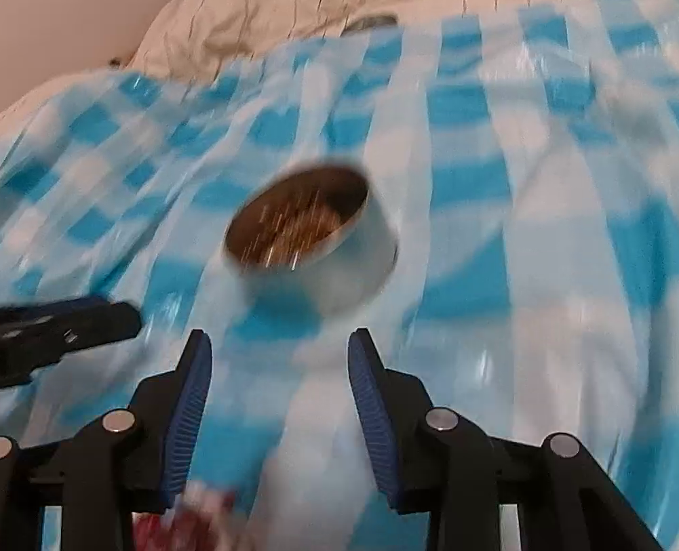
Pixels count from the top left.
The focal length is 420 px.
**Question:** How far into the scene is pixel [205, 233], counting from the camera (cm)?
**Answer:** 31.5 cm.

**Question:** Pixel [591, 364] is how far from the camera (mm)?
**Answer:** 145 mm.

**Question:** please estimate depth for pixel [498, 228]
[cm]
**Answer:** 19.7 cm.

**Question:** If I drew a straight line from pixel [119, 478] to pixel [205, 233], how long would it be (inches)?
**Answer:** 10.7 in.

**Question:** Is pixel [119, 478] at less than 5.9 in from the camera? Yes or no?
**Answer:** Yes.

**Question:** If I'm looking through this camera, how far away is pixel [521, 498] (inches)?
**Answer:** 2.9 in.

